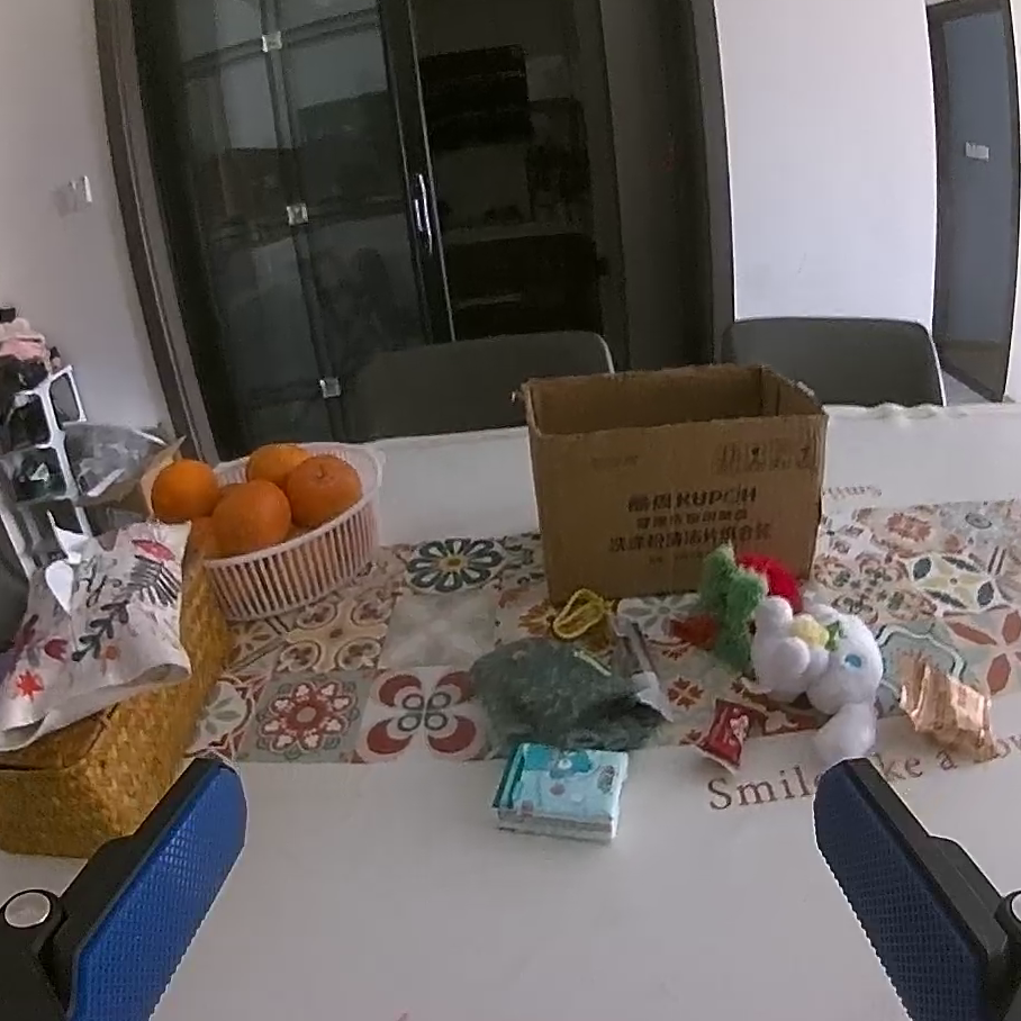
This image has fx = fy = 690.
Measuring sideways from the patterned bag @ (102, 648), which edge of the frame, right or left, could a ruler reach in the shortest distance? left
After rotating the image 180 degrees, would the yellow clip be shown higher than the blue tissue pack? no
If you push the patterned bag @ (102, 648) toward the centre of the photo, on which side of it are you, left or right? left
